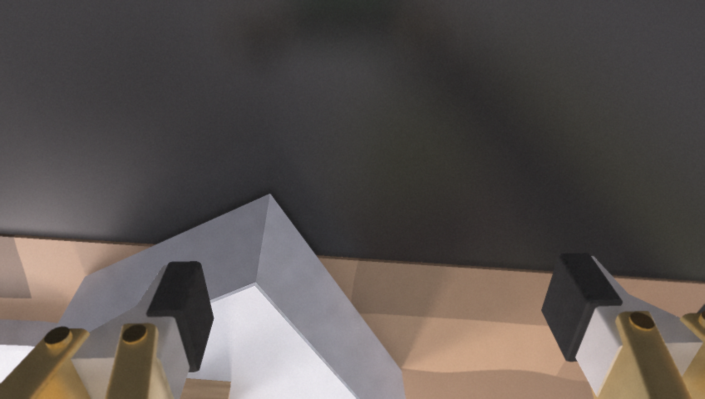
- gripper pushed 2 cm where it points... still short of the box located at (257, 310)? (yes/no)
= yes
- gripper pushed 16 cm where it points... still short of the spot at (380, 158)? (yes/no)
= no
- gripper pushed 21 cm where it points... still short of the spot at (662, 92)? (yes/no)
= no
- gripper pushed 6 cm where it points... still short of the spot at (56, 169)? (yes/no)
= yes
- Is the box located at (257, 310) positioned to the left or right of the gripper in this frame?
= left
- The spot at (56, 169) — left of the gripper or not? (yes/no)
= yes
